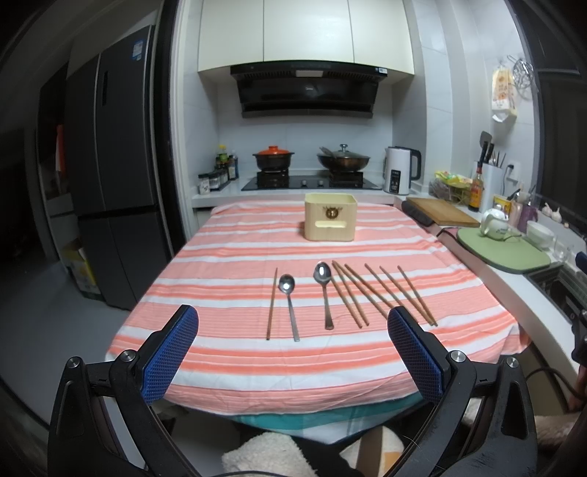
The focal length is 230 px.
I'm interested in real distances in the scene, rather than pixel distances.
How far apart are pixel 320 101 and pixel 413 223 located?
0.97 m

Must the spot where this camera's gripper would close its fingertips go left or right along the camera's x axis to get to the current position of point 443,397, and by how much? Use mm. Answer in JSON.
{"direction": "right", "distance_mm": 48}

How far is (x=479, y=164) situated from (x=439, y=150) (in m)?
0.30

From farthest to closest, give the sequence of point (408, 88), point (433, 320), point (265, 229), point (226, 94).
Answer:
point (226, 94) > point (408, 88) > point (265, 229) > point (433, 320)

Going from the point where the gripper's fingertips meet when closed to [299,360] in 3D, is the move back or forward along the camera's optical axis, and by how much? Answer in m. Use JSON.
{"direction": "forward", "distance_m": 0.189}

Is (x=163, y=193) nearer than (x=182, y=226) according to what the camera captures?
Yes

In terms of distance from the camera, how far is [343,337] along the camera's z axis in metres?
0.36

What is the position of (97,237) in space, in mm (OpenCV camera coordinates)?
(-1305, -32, 1103)

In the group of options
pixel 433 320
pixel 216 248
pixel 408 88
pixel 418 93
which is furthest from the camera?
pixel 408 88

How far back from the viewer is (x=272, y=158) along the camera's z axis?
1214mm

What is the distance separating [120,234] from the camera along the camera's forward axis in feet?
3.55

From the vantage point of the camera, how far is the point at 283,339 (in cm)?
36.2

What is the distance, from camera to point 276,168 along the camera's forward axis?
1.26m

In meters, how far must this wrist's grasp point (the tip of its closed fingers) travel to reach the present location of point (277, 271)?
0.43

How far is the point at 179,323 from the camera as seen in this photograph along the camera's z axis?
3.47 inches

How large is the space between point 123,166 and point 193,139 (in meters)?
0.42

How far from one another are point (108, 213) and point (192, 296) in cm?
110.1

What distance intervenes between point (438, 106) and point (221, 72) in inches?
50.13

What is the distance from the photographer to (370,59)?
0.91 m

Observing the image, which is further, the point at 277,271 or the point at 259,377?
the point at 277,271

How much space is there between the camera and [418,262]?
0.57m

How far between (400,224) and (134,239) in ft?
4.53

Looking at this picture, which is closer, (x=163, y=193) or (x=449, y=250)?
(x=449, y=250)

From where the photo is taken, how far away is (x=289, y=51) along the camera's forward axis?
2.968 ft

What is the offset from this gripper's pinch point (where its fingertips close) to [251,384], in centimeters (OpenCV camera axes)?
(-5.8, 17.1, 14.9)

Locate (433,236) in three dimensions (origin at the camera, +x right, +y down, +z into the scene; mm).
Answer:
(508, -23, 696)

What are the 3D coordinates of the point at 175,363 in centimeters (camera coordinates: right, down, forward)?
(-5.1, 5.3, 8.0)
